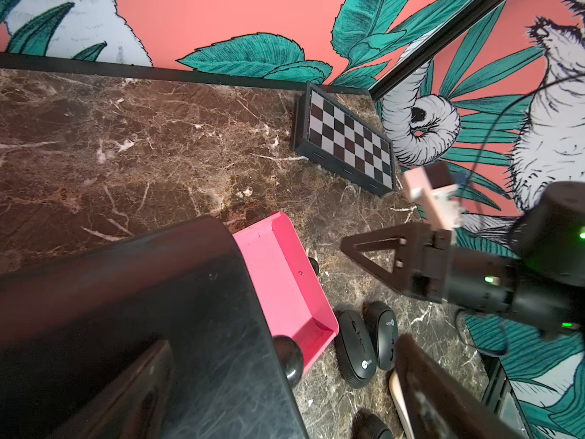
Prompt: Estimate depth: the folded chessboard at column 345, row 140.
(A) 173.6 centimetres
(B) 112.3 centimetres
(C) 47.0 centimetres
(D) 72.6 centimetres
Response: C

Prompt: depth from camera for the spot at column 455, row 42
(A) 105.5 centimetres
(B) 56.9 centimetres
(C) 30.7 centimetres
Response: B

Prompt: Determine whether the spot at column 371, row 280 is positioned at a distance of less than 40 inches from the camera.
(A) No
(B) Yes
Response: B

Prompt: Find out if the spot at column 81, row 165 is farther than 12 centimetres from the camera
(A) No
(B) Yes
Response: B

